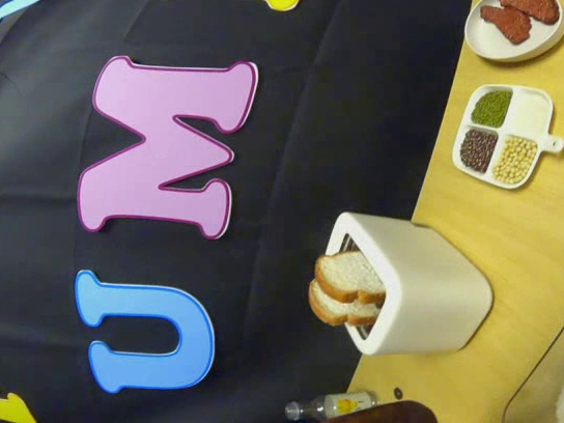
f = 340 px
measured distance the surface at (x=339, y=173) to the surface at (x=302, y=272) (mm): 231
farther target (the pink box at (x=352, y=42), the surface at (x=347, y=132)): pink box not found
the toaster at (x=421, y=286) camera depth (mm): 322
